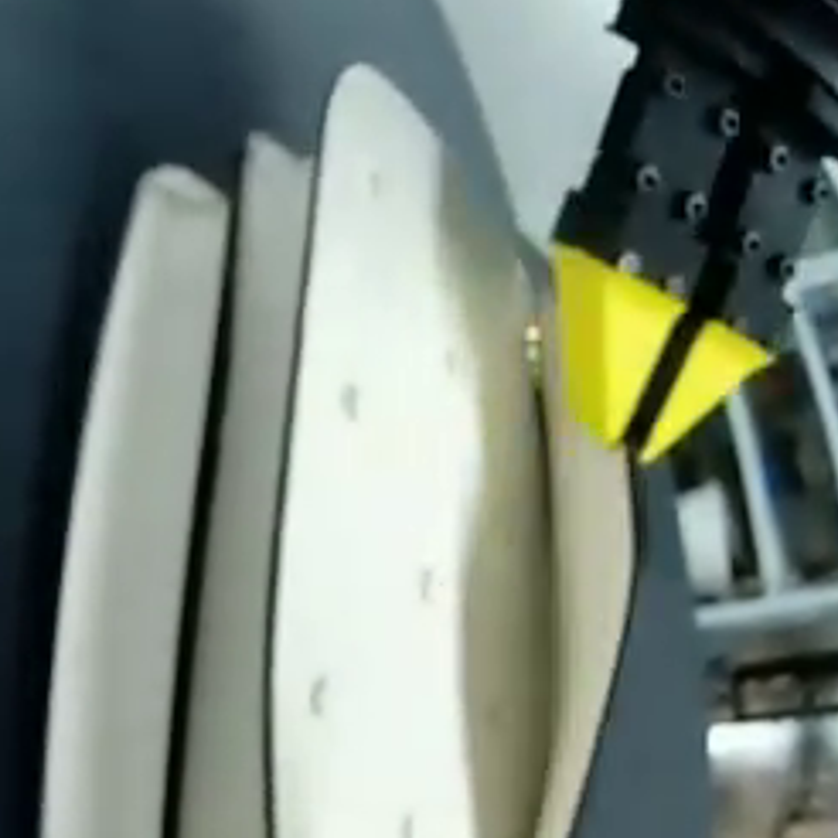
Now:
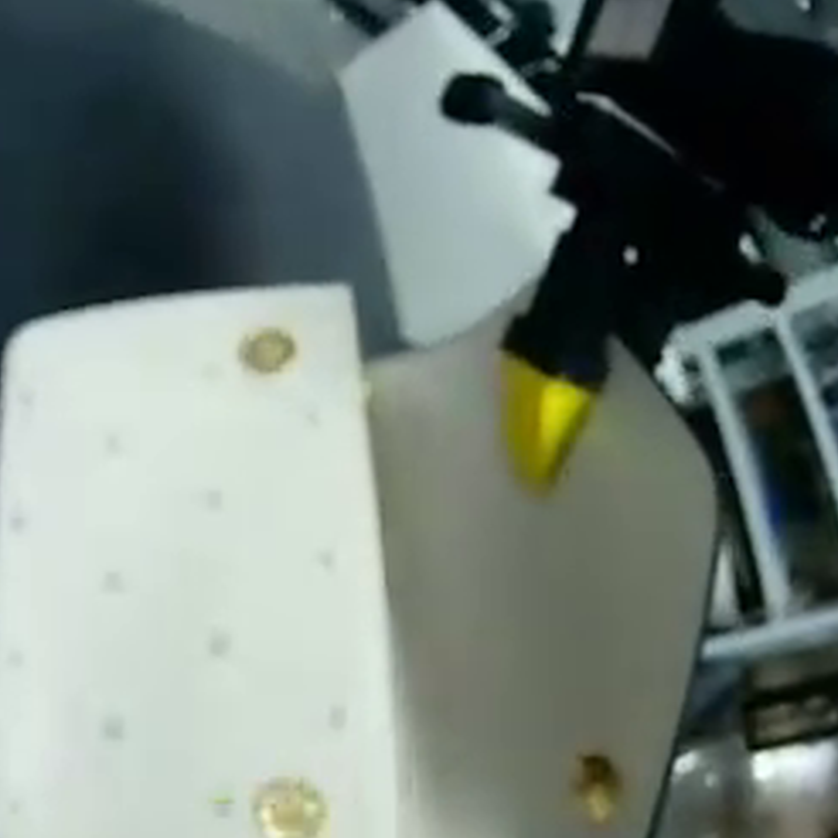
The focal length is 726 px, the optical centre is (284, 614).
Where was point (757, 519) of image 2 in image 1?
[756, 489]
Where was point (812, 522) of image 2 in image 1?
[800, 500]
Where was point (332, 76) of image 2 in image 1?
out of view
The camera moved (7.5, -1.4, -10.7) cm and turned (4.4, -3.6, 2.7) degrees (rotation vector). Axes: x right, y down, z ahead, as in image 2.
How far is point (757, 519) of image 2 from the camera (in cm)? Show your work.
In image 1: (756, 489)
Lens distortion: too large to triangulate
Depth ≈ 213.0 cm
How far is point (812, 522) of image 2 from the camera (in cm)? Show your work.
In image 1: (800, 500)
Lens distortion: too large to triangulate
Depth ≈ 211.2 cm
